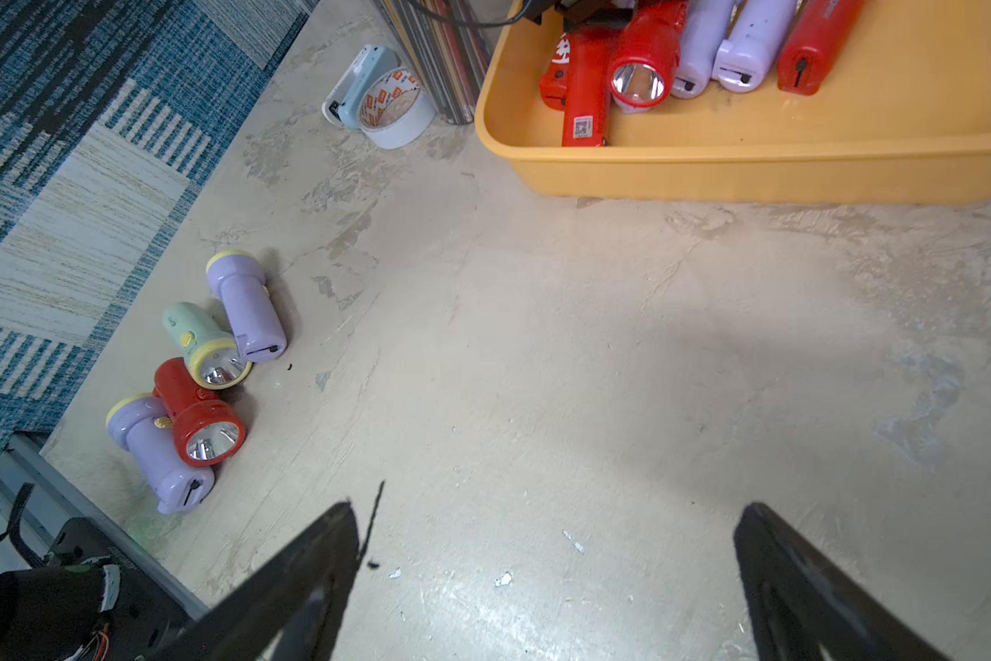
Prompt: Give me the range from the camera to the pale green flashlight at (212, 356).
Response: It's about 362 millimeters away.

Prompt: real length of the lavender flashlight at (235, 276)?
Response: My estimate is 118 millimeters.

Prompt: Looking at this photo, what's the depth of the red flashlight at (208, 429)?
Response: I'd say 332 millimeters.

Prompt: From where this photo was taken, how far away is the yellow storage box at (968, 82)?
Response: It's about 260 millimeters away.

